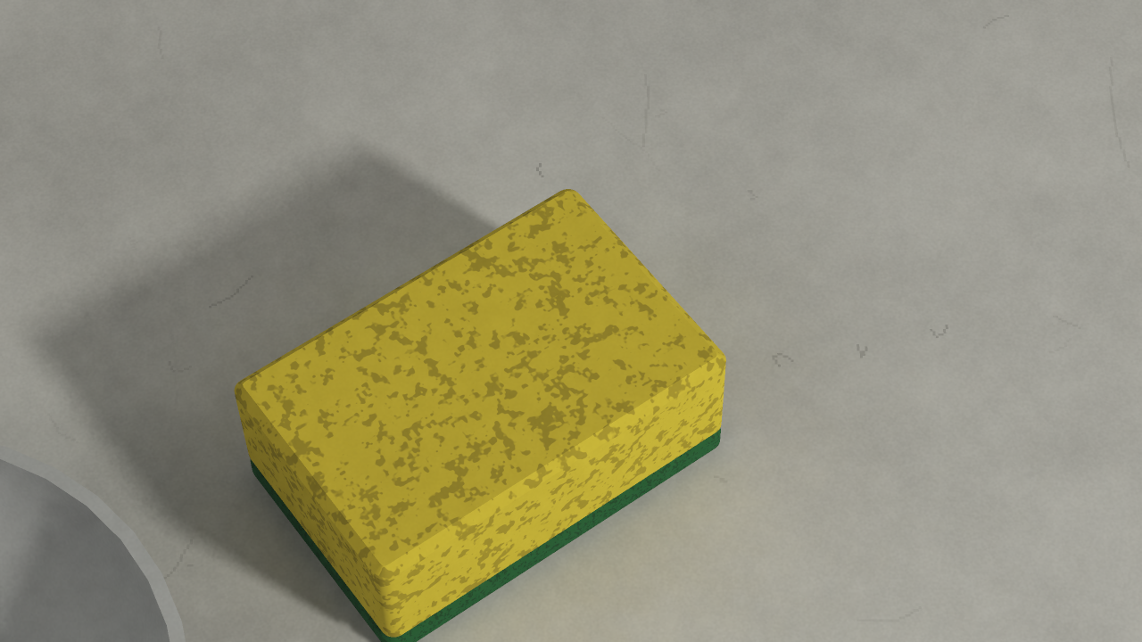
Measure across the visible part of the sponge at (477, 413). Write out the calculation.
Physical span ~ 9.3 cm
Edge pixels: (297, 531), (668, 291)
Span in pixels = sqrt((668 - 297)**2 + (531 - 291)**2) = 442 px
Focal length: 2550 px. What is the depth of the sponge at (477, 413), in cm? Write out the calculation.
Distance from the camera = focal length * physical span / span in pixels = 2550 * 9.3 / 442 = 53.7 cm
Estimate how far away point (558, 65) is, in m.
0.616
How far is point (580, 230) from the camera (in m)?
0.546
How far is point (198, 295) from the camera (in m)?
0.581
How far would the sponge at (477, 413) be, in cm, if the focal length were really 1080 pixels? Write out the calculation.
Distance from the camera = focal length * physical span / span in pixels = 1080 * 9.3 / 442 = 22.7 cm
